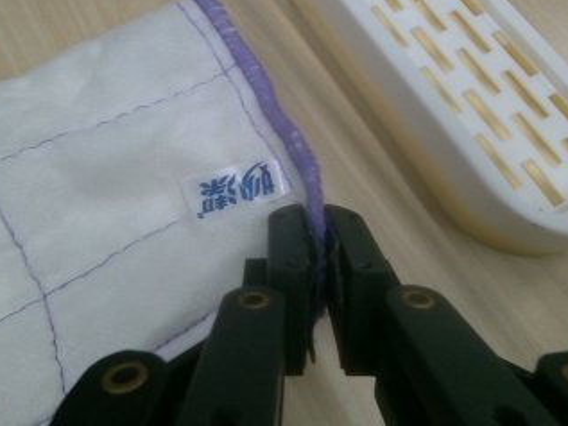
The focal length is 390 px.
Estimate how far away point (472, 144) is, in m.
0.117
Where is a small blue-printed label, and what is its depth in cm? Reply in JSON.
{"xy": [242, 185], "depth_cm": 10.4}
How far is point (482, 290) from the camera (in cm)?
12.7
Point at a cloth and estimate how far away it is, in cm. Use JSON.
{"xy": [97, 174], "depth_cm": 11.2}
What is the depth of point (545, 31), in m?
0.164
